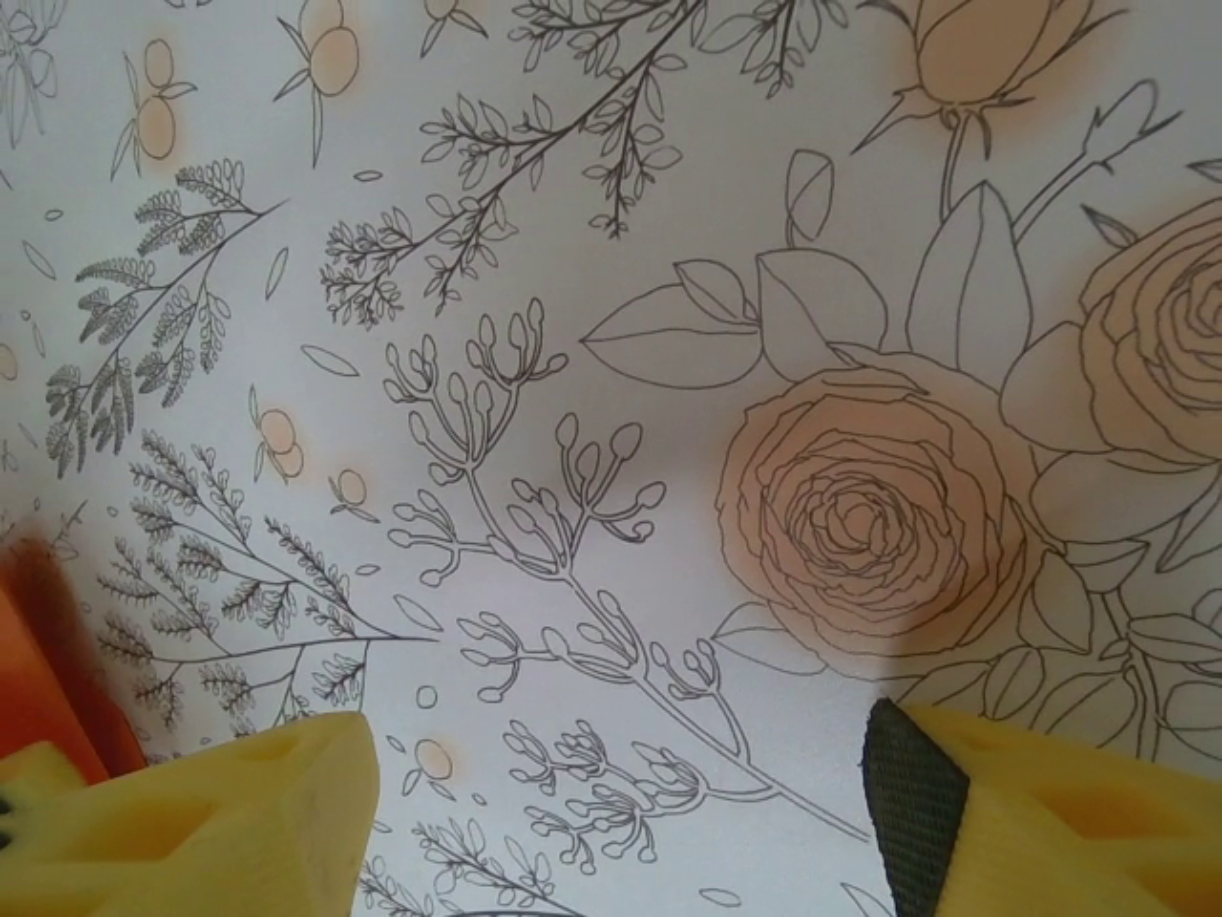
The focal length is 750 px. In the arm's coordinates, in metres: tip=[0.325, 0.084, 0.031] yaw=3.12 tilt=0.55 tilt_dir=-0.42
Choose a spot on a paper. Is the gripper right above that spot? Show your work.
Paper: pixel (600, 392)
Spot straight below the gripper: (690, 670)
Error right in the image ~ -0.013 m
Error up in the image ~ 0.041 m
Image right, in the arm's axes = (cos(yaw), sin(yaw)) = (cos(3.12), sin(3.12)) = (-1.000, 0.022)
Image up, in the arm's axes = (-sin(yaw), cos(yaw)) = (-0.022, -1.000)
Move = error right * image right + error up * image up = -0.013 * (-1.000, 0.022) + 0.041 * (-0.022, -1.000) = (0.012, -0.041) m
New position = tip + move = (0.325, 0.084) + (0.012, -0.041) = (0.337, 0.043) m
Length of the move = sqrt(0.012**2 + (-0.041)**2) = 0.043 m
Lined up (within 0.02 m)? 0.043 >= 0.02, so no
